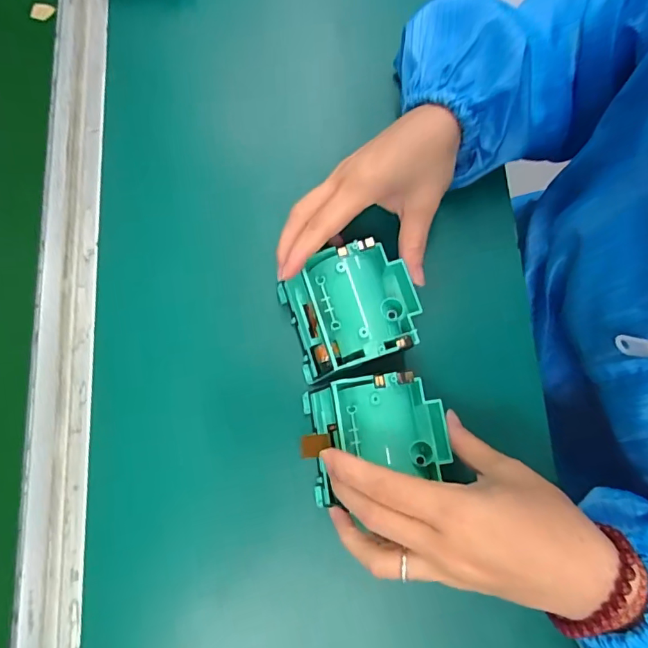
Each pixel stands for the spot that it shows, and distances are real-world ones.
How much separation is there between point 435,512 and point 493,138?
0.729ft

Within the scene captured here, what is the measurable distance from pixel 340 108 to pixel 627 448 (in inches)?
26.09

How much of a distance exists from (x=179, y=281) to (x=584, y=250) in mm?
669

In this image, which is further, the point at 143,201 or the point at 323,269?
the point at 143,201

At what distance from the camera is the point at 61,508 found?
0.295m

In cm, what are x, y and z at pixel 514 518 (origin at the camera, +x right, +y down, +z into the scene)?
(8.8, 9.0, 21.9)

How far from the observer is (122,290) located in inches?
31.05

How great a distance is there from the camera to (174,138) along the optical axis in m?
0.703

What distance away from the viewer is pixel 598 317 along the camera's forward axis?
267 millimetres

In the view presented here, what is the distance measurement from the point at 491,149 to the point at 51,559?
369 mm

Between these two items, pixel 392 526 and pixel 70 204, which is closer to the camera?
pixel 392 526

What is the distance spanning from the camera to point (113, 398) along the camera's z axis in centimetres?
79.8

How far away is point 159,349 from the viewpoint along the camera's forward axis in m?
0.816

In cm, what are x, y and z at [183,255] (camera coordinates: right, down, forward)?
(-23.8, -11.6, 80.7)

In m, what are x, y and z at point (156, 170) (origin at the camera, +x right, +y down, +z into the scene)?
(-0.257, -0.235, 0.729)

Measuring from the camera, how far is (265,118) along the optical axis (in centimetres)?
72.9

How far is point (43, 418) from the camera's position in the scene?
1.019 feet

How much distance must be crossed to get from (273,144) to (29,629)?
689mm

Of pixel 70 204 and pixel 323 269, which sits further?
pixel 70 204

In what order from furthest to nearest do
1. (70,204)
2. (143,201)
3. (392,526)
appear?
(143,201) → (70,204) → (392,526)

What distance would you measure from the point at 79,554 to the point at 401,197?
292mm

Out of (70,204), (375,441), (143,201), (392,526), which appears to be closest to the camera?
(392,526)

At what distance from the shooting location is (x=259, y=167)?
78.7 centimetres
